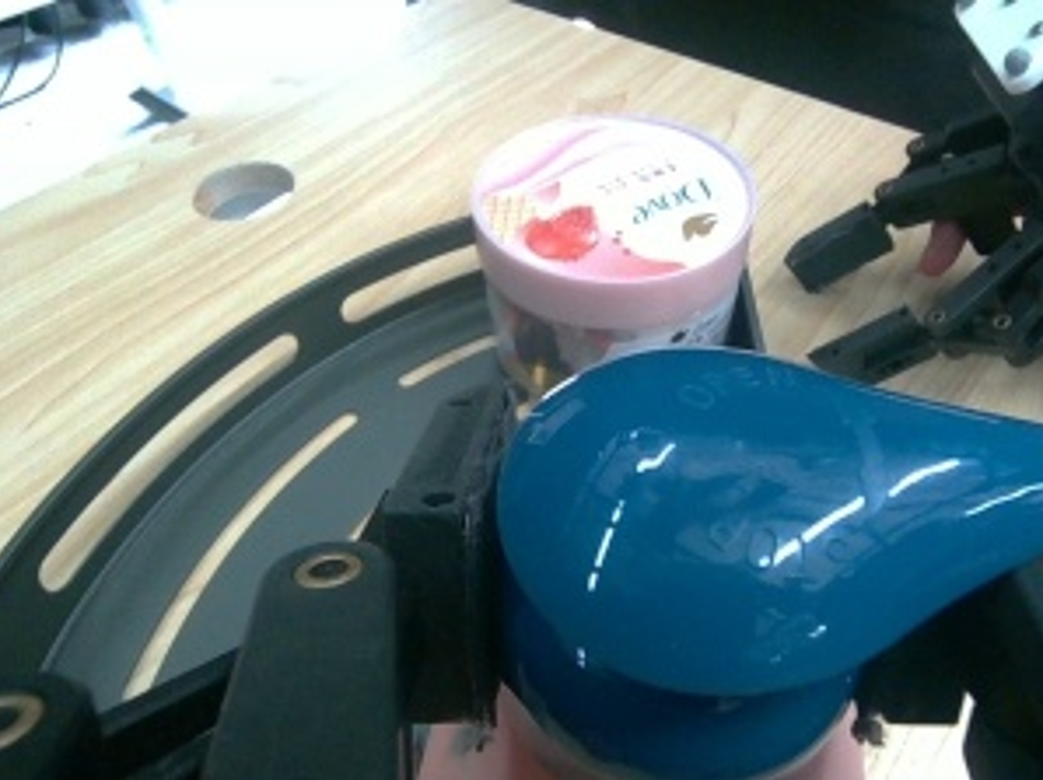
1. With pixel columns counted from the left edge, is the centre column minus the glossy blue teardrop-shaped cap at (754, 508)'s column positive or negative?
Negative
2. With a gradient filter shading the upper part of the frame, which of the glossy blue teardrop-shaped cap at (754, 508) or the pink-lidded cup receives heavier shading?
The pink-lidded cup
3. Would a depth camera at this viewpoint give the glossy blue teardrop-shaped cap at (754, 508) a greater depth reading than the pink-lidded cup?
No
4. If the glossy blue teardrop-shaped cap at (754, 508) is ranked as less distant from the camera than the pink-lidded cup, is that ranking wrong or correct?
Correct
